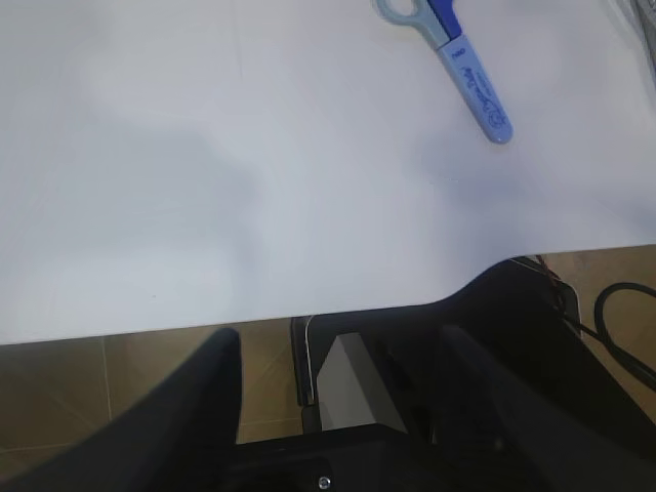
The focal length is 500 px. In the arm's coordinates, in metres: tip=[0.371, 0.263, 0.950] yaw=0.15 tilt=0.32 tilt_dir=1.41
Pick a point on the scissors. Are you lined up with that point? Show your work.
Scissors: pixel (434, 17)
Where the gripper would land: (302, 263)
Gap right in the picture ≈ 0.076 m
Gap up in the picture ≈ 0.145 m
Picture right, in the arm's axes = (cos(yaw), sin(yaw)) = (cos(0.15), sin(0.15)) = (0.989, 0.149)
Picture up, in the arm's axes = (-sin(yaw), cos(yaw)) = (-0.149, 0.989)
Move = gap right · picture right + gap up · picture up = 0.076 · (0.989, 0.149) + 0.145 · (-0.149, 0.989) = (0.054, 0.155) m
Target = tip + move = (0.371, 0.263) + (0.054, 0.155) = (0.425, 0.418) m
Length of the move = √(0.054² + 0.155²) = 0.164 m
Lined up (within 0.02 m)? 0.164 ≥ 0.02, so no
